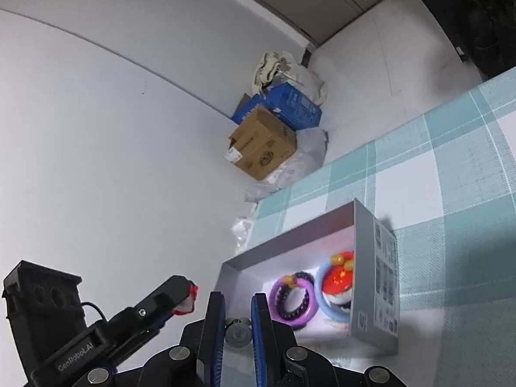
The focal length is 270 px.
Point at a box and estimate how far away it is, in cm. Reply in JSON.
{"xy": [261, 143], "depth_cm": 112.1}
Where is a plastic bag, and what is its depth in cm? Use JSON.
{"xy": [275, 69], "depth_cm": 121.9}
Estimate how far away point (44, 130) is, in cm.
85.7
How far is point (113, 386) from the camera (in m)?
0.06
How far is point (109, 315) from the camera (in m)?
0.90
